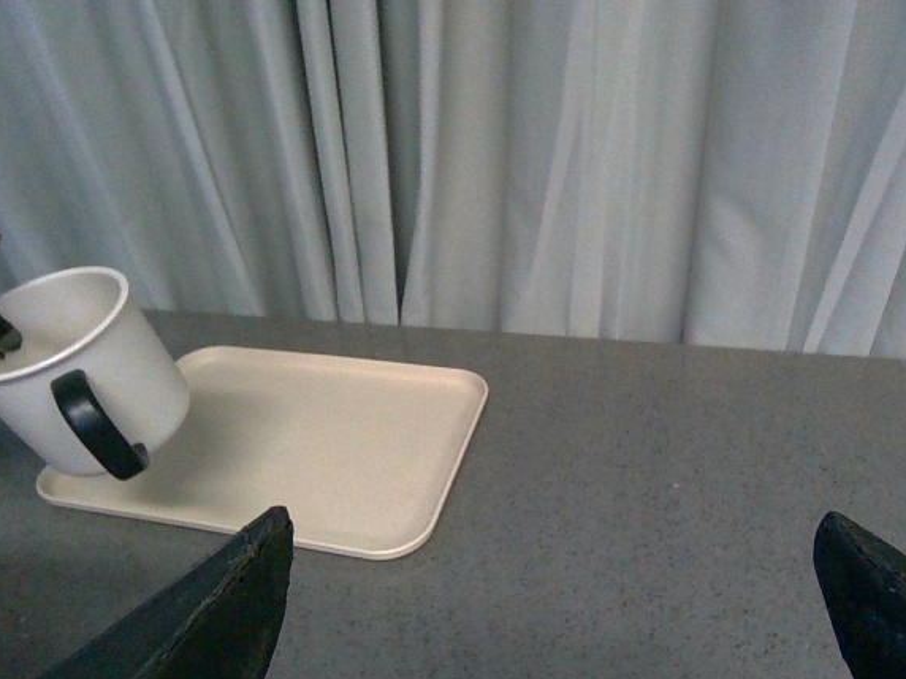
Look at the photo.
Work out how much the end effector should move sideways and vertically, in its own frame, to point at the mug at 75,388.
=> 23.0 cm left / 9.3 cm down
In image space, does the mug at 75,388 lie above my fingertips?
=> yes
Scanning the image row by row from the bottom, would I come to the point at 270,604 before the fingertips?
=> yes
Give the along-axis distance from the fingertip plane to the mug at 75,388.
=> around 20.3 cm
